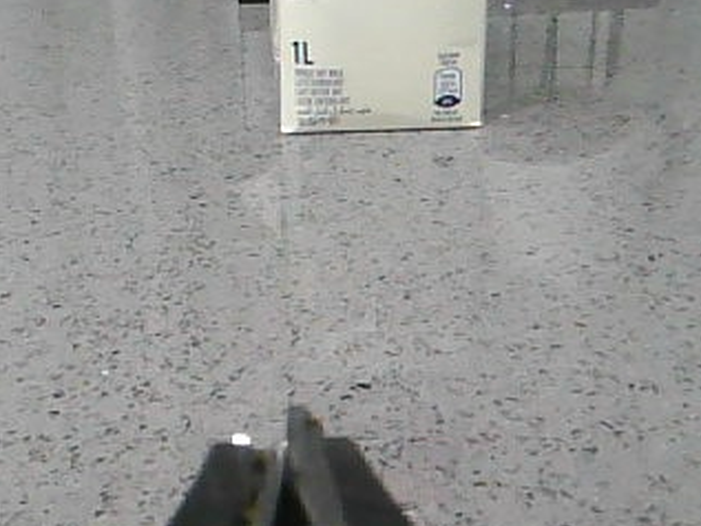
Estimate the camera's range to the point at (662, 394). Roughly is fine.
Approximately 25 cm.
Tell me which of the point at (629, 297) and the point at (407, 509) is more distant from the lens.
The point at (629, 297).
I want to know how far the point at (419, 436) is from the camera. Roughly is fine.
Approximately 24 cm.
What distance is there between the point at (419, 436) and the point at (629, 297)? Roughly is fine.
Approximately 8 cm.
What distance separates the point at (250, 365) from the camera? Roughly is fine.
Approximately 26 cm.
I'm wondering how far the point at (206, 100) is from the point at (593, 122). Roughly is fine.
Approximately 15 cm.
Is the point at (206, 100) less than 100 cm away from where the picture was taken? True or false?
True.
